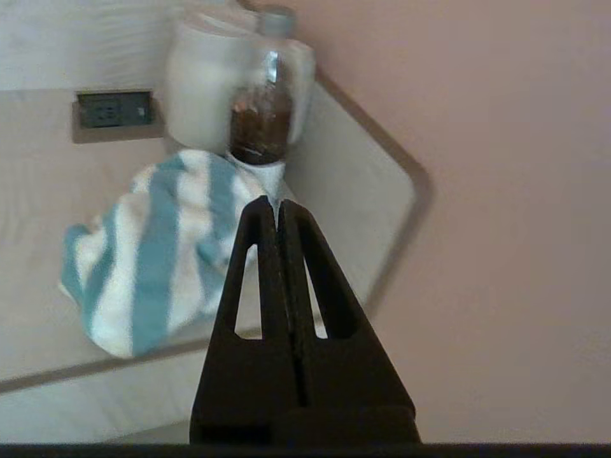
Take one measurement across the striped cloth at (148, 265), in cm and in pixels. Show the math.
Real size ≈ 19.8 cm
Edges: (82, 318), (256, 179)
Size in the image = √((256 − 82)² + (318 − 179)²) = 223 px
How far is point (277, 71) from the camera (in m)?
0.379
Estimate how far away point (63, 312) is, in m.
0.372
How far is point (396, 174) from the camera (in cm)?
33.9
